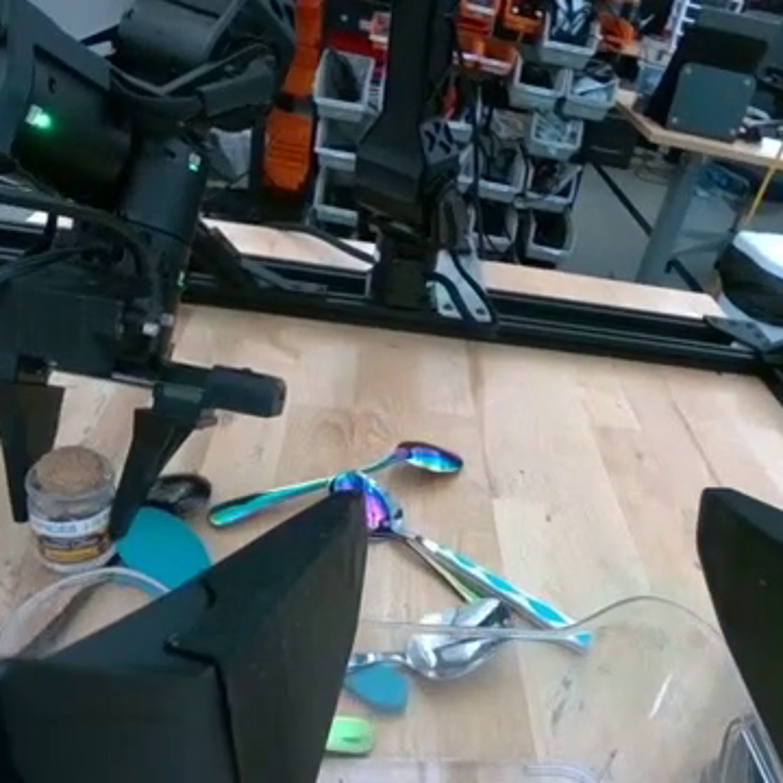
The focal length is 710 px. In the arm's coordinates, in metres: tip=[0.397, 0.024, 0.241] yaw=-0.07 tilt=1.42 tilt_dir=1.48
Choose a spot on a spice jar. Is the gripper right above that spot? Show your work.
Spice jar: pixel (68, 507)
Going straight down, the gripper lands: below the picture
Gap right in the picture ≈ -0.176 m
Gap up in the picture ≈ 0.182 m
Picture right, in the arm's axes = (cos(yaw), sin(yaw)) = (cos(-0.07), sin(-0.07)) = (0.998, -0.070)
Picture up, in the arm's axes = (-sin(yaw), cos(yaw)) = (0.070, 0.998)
Move = gap right × picture right + gap up × picture up = -0.176 × (0.998, -0.070) + 0.182 × (0.070, 0.998) = (-0.163, 0.194) m
Goal = tip + move = (0.397, 0.024) + (-0.163, 0.194) = (0.234, 0.218) m
Length of the move = √((-0.163)² + 0.194²) = 0.253 m
Lined up (within 0.02 m)? 0.253 ≥ 0.02, so no
